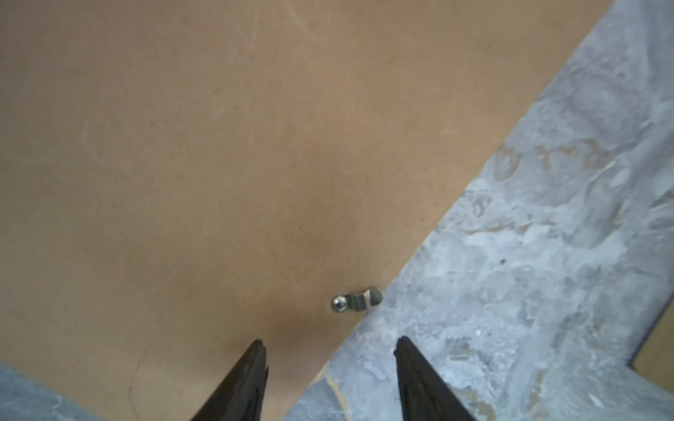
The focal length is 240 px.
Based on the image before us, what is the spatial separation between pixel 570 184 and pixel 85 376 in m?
0.231

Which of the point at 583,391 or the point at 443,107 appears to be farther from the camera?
the point at 583,391

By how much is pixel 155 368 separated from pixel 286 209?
8.8cm

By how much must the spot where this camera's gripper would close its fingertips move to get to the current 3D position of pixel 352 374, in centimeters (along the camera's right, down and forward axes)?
(1.1, 2.0, 1.9)

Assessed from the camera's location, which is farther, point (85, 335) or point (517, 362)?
point (517, 362)

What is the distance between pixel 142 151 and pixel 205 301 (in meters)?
0.062

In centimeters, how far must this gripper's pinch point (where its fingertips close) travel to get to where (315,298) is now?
2.1

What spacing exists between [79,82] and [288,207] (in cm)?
8.6

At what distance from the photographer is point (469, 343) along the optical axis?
0.117 m

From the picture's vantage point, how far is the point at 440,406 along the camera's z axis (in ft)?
0.202

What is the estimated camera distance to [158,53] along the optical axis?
0.285 feet

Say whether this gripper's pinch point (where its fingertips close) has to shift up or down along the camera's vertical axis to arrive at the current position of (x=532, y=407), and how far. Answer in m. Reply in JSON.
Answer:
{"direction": "down", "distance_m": 0.045}

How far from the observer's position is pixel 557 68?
0.101 m

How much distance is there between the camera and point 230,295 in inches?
4.03

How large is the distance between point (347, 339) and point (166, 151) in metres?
0.107

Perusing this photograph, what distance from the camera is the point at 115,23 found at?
84mm

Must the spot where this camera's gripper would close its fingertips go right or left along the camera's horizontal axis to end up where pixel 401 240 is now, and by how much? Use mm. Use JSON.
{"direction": "right", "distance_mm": 32}

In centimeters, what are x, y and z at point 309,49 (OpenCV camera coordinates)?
(-0.8, -6.0, 9.1)

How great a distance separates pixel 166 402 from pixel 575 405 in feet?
0.693

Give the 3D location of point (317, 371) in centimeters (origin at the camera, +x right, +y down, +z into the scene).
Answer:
(-0.6, 6.8, 11.1)

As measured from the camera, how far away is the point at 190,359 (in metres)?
0.105

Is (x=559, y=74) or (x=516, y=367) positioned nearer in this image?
(x=559, y=74)

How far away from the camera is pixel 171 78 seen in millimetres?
88

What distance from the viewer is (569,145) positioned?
0.350 feet

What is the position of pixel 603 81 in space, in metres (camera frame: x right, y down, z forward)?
(0.120, -0.055, 0.104)
